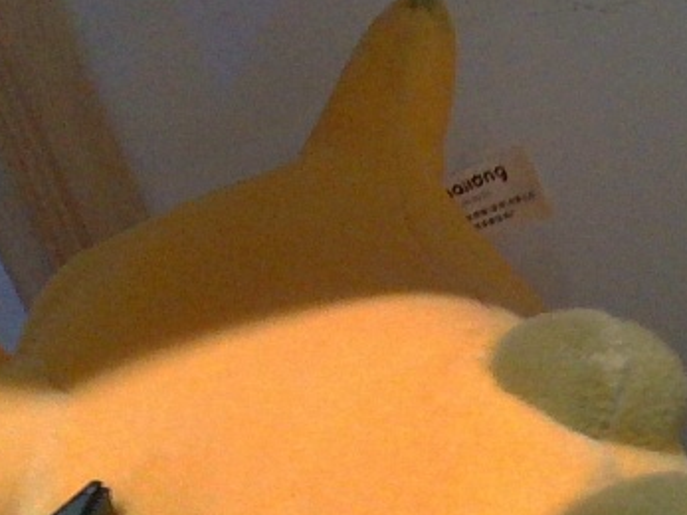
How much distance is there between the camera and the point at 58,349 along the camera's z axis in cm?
13.1

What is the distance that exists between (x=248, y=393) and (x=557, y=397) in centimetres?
4.1

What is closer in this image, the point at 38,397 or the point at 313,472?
the point at 313,472

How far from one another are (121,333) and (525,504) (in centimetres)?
7.8

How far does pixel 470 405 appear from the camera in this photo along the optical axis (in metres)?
0.09

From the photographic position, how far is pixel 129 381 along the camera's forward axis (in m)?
0.12

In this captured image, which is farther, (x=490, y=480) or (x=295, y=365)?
(x=295, y=365)

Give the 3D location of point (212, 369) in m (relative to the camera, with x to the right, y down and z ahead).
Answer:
(-0.019, 0.016, 0.111)

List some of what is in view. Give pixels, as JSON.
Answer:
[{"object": "white label", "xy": [495, 193]}]

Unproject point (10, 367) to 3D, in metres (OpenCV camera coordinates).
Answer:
(-0.057, 0.019, 0.131)

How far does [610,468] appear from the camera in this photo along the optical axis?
74mm

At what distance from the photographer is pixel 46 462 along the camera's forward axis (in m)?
0.11

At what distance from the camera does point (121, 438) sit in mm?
106

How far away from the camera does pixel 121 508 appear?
95mm

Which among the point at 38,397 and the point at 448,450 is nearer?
the point at 448,450

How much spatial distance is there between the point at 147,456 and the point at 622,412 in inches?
2.33

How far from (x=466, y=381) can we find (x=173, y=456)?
0.04m

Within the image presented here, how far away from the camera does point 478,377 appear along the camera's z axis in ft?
0.29
